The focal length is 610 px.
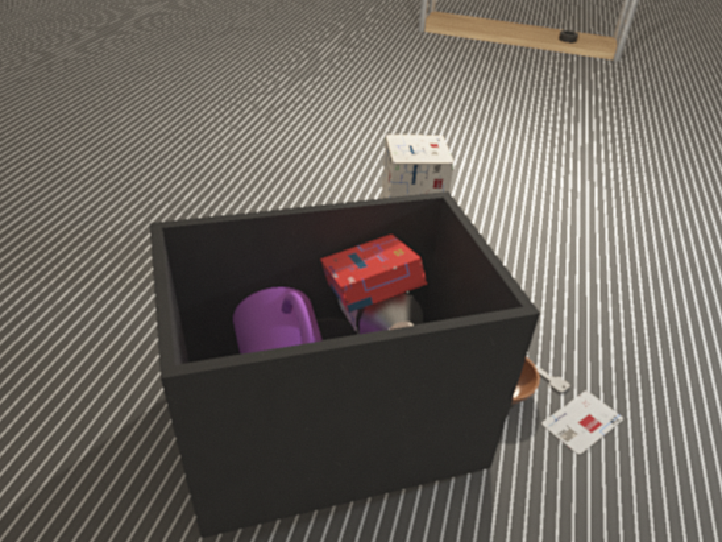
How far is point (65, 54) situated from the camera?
1.509m

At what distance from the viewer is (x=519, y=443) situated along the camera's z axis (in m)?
0.660

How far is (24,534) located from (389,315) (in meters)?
0.391

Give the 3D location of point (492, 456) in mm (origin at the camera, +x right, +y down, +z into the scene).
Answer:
(137, 194, 619)

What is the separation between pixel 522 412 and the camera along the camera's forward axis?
0.696 meters

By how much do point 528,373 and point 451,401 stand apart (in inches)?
8.72

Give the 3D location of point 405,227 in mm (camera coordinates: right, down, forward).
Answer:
(47, -45, 650)

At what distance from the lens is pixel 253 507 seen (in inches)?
21.71

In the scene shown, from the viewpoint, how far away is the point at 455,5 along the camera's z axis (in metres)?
2.042

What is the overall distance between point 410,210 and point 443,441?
9.30 inches

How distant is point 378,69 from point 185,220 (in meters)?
1.088

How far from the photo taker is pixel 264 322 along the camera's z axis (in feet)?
1.832

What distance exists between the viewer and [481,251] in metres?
0.569

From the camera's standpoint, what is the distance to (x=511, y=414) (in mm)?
693

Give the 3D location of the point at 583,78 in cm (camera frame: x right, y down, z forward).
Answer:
(56.8, -48.7, 158.3)

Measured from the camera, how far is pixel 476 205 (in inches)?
41.81
